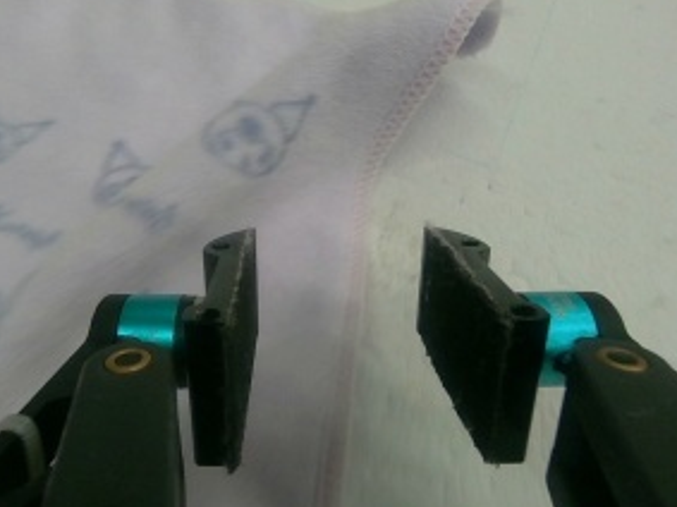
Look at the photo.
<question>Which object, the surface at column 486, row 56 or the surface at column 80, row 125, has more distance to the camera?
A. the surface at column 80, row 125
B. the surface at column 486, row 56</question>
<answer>B. the surface at column 486, row 56</answer>
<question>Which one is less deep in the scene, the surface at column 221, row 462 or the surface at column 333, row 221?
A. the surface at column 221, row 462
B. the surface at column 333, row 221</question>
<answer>A. the surface at column 221, row 462</answer>
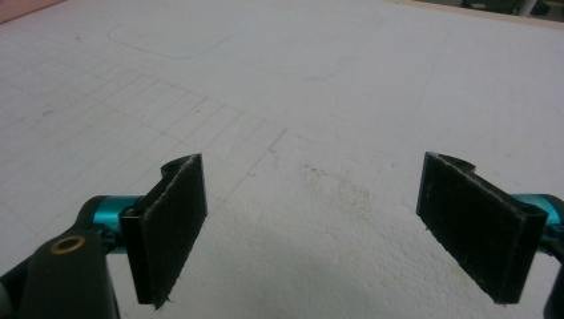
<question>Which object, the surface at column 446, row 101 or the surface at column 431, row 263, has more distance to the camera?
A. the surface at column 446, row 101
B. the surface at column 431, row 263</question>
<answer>A. the surface at column 446, row 101</answer>
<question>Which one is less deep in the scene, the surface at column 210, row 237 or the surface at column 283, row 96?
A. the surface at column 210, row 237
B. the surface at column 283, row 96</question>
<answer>A. the surface at column 210, row 237</answer>
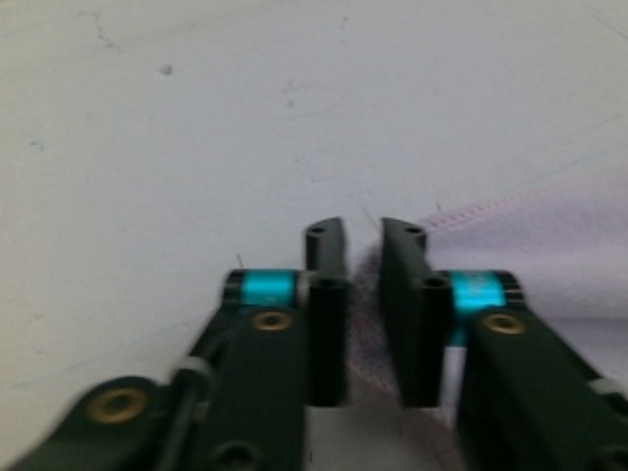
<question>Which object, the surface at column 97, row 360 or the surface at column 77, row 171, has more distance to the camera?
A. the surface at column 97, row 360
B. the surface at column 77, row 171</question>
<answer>B. the surface at column 77, row 171</answer>
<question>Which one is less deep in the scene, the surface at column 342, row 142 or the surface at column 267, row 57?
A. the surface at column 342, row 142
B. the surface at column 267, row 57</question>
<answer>A. the surface at column 342, row 142</answer>
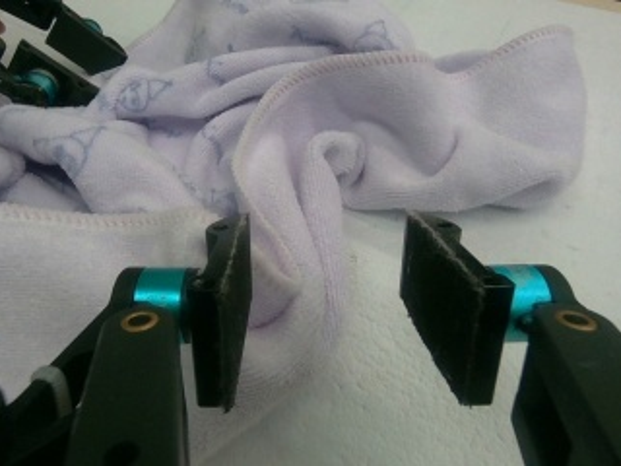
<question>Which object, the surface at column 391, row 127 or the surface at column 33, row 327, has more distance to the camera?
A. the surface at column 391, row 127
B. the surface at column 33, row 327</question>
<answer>A. the surface at column 391, row 127</answer>
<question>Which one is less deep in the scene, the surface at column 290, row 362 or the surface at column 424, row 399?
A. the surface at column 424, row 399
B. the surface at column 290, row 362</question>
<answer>B. the surface at column 290, row 362</answer>
